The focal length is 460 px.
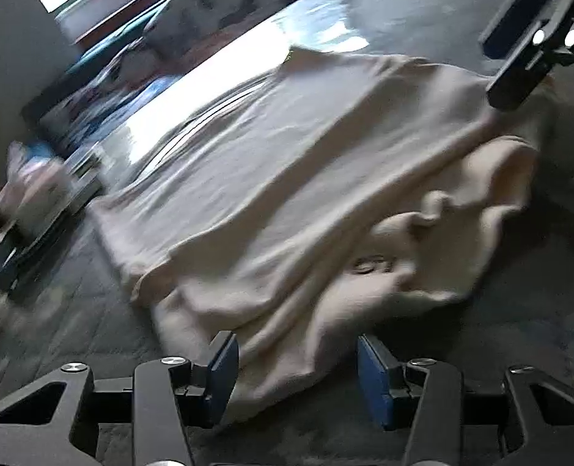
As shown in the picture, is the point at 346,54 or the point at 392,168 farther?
the point at 346,54

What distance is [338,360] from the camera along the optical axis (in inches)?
7.15

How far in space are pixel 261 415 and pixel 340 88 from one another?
0.289m

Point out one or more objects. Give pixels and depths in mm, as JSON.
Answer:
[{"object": "cream garment", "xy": [325, 182], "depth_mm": 266}]

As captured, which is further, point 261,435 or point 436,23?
point 436,23

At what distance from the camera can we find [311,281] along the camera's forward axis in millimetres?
210

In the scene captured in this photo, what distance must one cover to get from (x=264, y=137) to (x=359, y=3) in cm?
31.7

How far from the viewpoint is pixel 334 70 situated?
1.358ft

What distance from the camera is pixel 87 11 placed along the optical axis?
2358mm

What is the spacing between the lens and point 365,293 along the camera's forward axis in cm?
17.8

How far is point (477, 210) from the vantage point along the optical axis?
0.636 ft

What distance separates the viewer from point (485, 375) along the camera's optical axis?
0.151 m

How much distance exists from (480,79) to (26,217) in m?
0.488

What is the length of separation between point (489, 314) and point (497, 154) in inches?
3.06

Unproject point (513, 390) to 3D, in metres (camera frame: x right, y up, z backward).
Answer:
(0.046, -0.032, -0.081)

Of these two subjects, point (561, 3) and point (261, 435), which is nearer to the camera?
point (561, 3)

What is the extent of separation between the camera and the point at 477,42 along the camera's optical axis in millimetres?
333

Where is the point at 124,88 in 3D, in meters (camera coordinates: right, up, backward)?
(-0.727, 0.644, -1.864)
